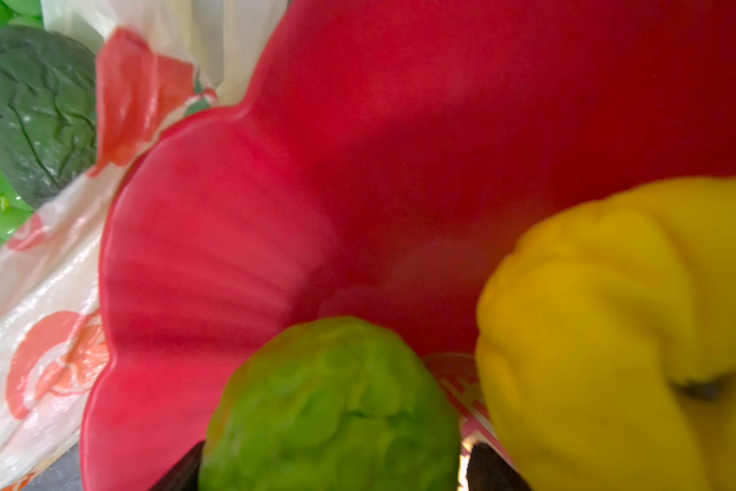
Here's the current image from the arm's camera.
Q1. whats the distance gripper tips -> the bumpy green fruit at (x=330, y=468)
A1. 3.1 cm

